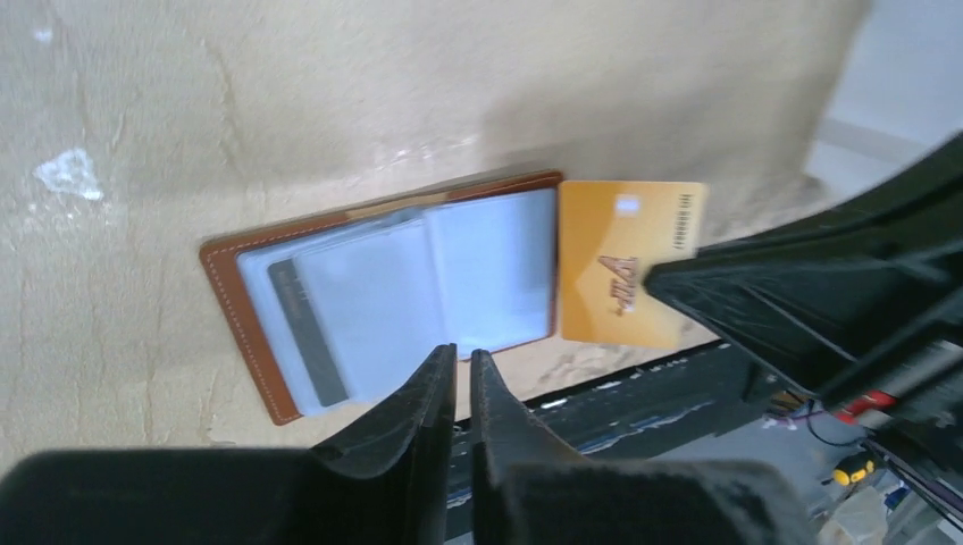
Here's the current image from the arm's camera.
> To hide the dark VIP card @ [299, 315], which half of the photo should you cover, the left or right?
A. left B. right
A
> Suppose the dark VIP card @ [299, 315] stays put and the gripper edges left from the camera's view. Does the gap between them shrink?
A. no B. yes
B
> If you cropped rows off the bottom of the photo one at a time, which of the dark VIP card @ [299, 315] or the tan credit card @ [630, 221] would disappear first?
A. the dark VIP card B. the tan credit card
A
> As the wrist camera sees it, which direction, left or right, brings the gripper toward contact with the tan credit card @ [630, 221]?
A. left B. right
B
